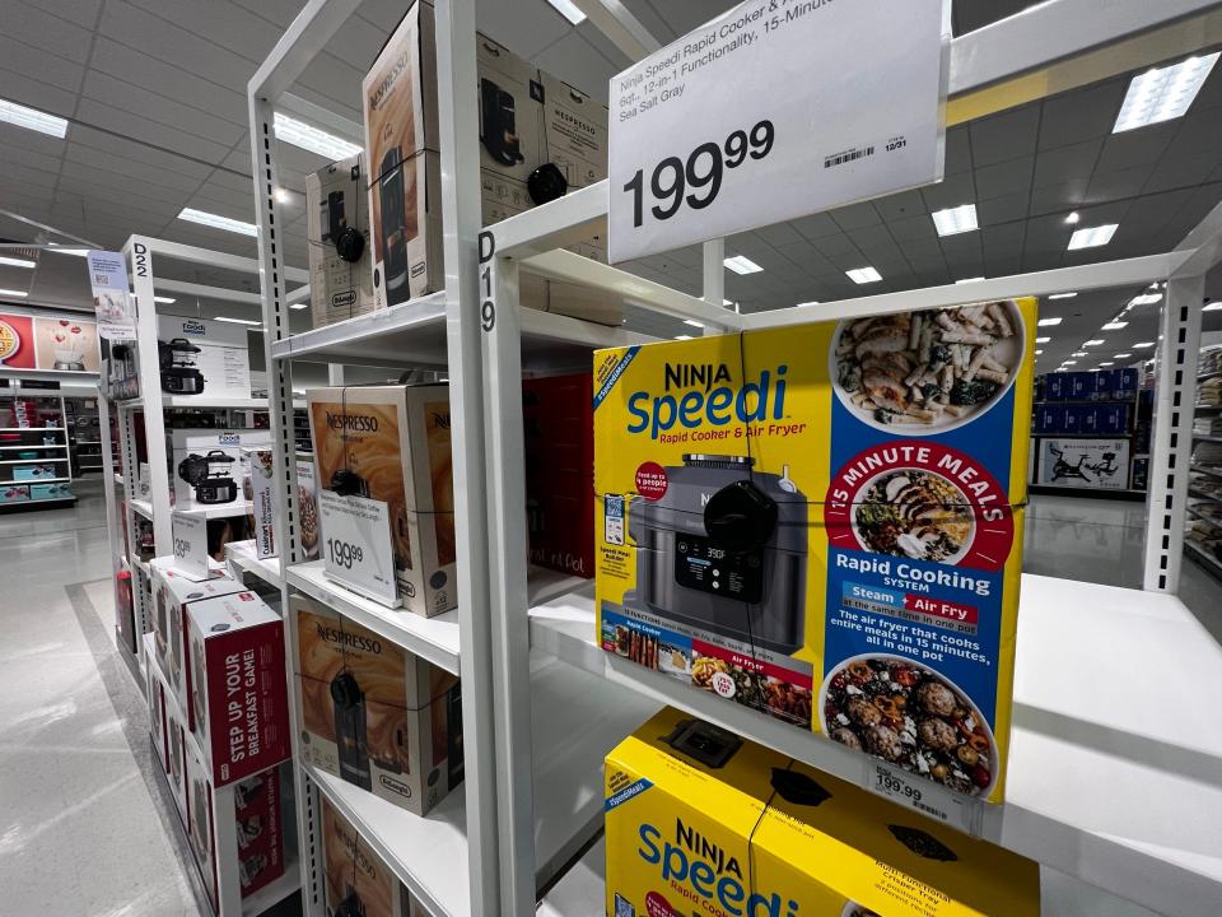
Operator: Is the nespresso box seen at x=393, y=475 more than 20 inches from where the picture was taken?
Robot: yes
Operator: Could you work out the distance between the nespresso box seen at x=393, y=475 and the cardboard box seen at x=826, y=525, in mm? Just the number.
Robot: 664
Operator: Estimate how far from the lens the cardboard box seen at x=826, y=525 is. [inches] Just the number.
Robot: 20.1
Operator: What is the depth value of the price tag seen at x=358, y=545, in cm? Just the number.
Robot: 101.2
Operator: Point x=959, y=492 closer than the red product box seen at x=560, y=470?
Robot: yes
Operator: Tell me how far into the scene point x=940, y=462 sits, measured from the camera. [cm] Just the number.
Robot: 46.0
